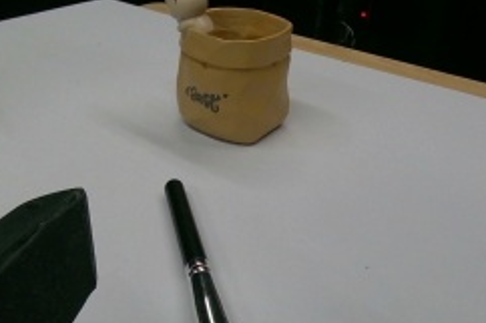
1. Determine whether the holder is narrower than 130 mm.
yes
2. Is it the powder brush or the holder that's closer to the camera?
the powder brush
